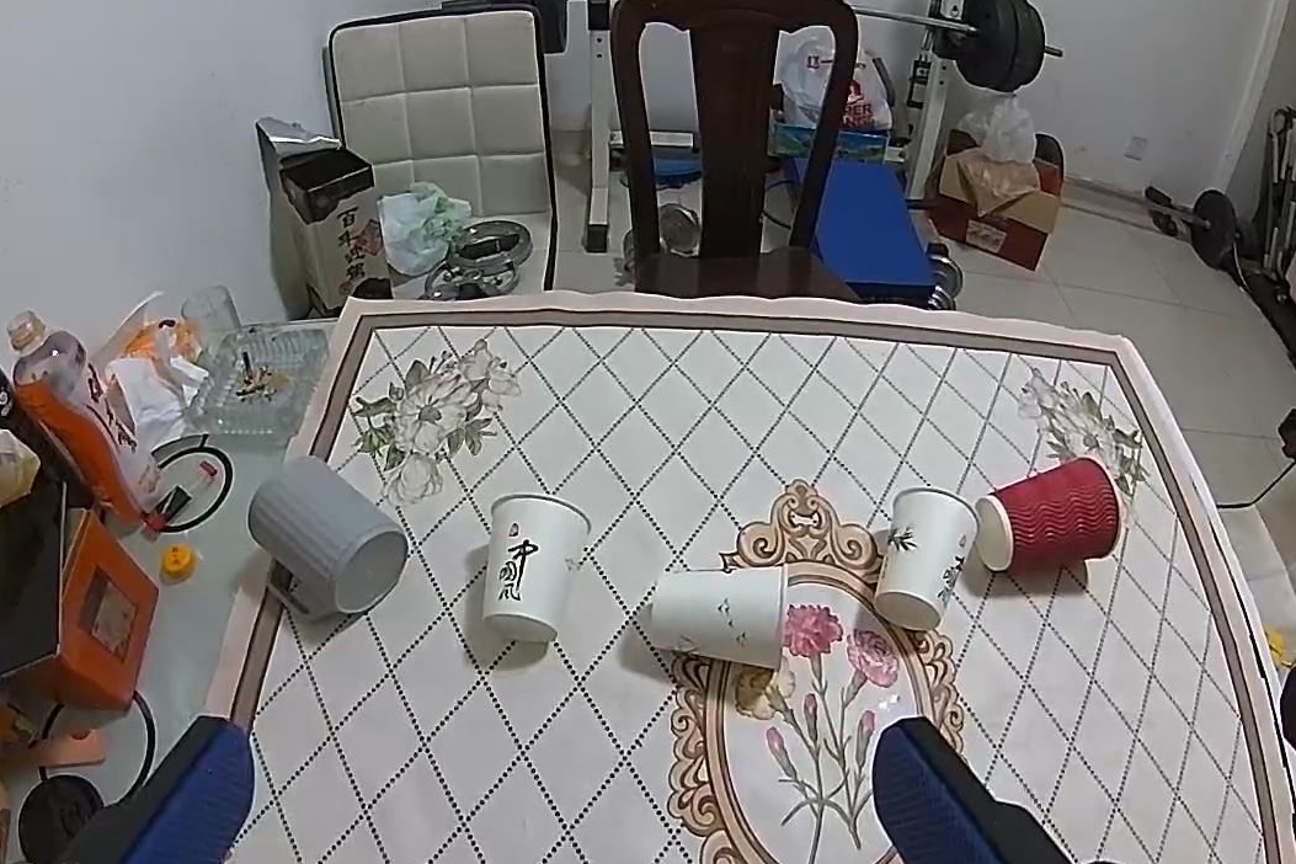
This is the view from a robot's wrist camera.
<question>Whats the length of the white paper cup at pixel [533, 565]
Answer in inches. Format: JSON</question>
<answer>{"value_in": 4.1}</answer>
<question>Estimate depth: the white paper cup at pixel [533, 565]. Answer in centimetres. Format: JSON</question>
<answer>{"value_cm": 51.0}</answer>
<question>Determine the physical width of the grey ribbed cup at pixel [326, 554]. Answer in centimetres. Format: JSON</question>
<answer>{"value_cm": 12.4}</answer>
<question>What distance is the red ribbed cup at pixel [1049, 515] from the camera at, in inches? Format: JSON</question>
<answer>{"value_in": 19.4}</answer>
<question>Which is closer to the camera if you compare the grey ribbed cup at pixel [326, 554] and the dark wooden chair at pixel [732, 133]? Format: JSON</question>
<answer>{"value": "grey ribbed cup"}</answer>
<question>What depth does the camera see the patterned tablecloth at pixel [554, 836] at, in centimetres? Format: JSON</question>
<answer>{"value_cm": 45.2}</answer>
